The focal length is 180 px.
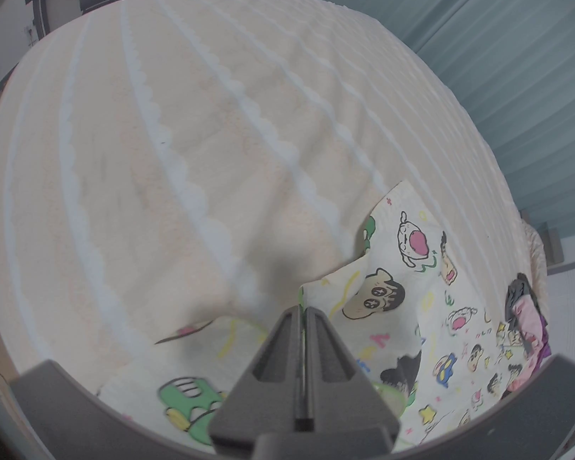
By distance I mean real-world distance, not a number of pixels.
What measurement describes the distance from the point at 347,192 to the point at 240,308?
0.118m

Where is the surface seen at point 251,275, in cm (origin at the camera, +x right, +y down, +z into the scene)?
(-2.1, 2.7, 10.8)

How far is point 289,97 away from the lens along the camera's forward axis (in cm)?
15.6

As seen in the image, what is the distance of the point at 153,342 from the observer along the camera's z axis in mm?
81

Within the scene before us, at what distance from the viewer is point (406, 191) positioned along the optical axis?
0.175 meters

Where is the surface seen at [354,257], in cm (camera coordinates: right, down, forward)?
(5.0, 2.1, 13.2)

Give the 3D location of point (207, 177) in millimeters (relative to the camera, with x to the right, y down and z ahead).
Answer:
(-54, -34, 115)

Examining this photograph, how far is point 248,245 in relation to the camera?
11.3 cm

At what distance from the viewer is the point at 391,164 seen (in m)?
0.179

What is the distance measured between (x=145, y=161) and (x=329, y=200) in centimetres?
13.7

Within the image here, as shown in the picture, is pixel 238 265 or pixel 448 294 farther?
pixel 448 294

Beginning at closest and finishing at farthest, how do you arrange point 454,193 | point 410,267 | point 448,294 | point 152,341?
point 152,341
point 410,267
point 448,294
point 454,193

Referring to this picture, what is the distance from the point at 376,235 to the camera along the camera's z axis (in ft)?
0.447

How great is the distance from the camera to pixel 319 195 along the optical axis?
138 millimetres

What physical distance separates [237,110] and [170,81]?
0.075 m

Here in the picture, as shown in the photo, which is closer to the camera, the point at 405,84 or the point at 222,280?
the point at 222,280

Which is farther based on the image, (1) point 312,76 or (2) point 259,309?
(1) point 312,76

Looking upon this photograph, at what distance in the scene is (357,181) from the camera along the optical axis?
0.154 metres

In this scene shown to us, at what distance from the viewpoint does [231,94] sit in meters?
0.136

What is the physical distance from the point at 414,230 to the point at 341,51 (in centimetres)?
33.1

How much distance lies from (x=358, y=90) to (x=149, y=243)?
0.292 m

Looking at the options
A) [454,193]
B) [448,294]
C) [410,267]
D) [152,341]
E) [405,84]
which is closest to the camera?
[152,341]

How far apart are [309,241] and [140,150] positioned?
0.137 meters
